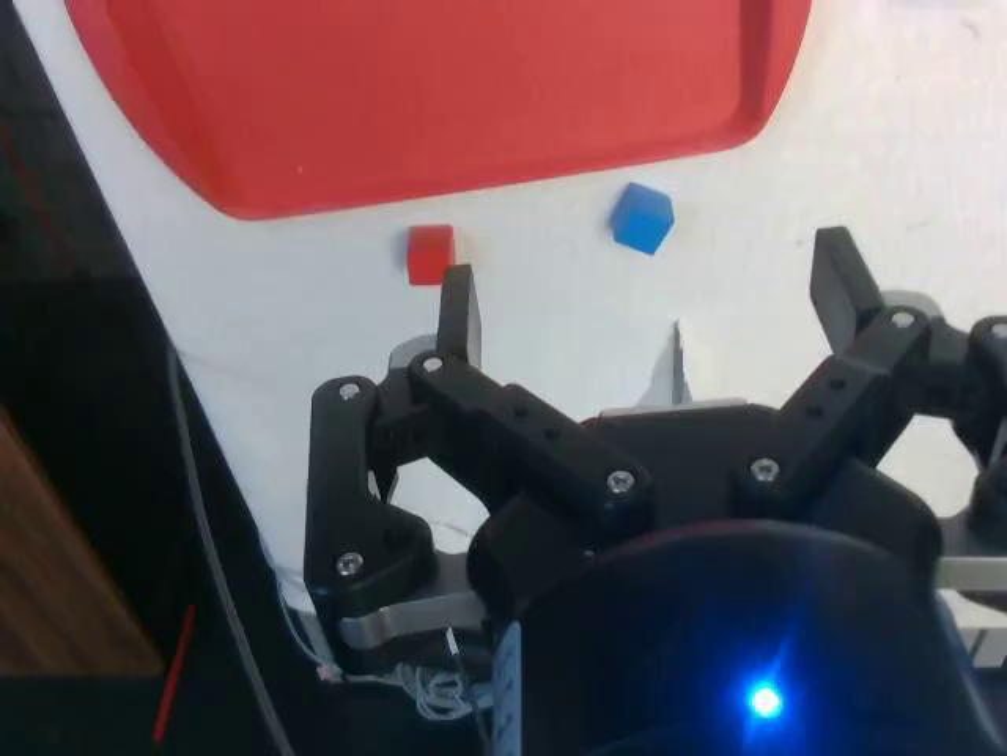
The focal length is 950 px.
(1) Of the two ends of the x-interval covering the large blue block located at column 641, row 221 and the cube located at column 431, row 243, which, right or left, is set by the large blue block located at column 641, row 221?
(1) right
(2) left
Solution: (1)
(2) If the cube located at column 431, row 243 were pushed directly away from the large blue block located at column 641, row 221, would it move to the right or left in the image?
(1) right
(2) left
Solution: (2)
